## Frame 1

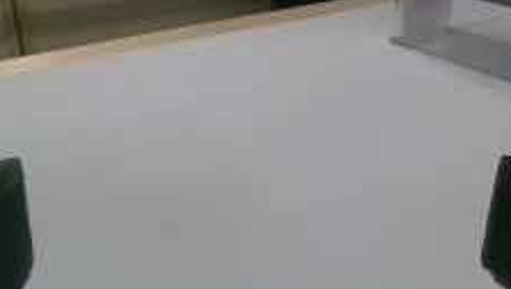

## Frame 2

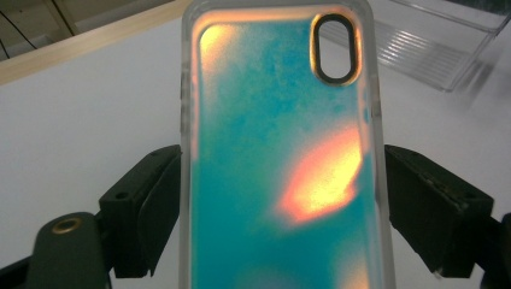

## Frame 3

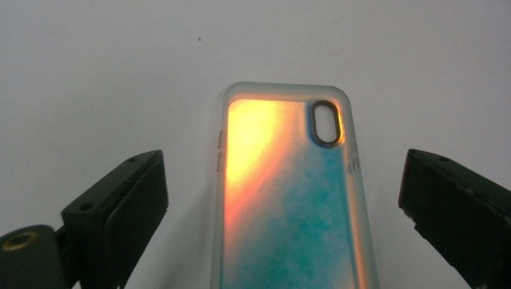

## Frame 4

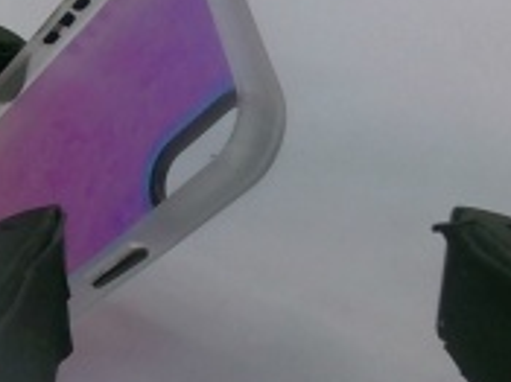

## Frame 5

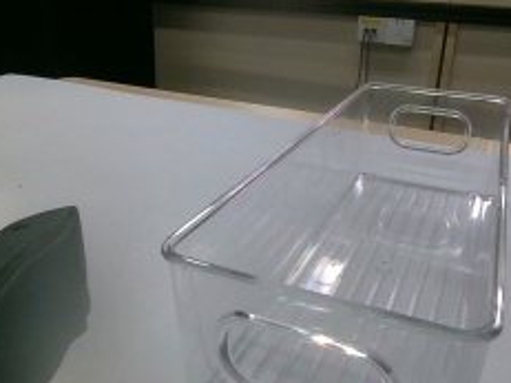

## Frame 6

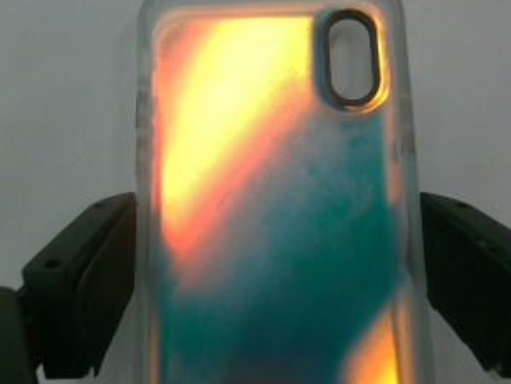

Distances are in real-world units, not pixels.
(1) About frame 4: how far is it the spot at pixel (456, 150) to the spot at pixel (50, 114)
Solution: 5.9 inches
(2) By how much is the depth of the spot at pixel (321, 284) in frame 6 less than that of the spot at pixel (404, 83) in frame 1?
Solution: 13.1 inches
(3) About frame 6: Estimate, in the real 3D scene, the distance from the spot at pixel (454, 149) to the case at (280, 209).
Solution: 2.6 inches
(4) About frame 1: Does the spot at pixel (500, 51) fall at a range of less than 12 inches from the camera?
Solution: no
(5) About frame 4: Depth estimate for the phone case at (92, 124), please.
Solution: 5.5 inches
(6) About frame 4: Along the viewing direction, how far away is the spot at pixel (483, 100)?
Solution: 9.9 inches
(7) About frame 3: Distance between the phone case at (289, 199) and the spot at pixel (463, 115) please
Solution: 5.3 inches
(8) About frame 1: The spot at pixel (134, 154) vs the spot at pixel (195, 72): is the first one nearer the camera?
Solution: yes
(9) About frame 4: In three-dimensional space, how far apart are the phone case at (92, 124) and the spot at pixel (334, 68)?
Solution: 6.3 inches
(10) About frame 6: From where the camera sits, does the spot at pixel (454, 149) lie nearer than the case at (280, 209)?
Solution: no
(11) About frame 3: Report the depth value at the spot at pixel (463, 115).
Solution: 6.9 inches
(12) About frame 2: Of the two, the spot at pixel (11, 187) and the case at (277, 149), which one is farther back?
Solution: the spot at pixel (11, 187)
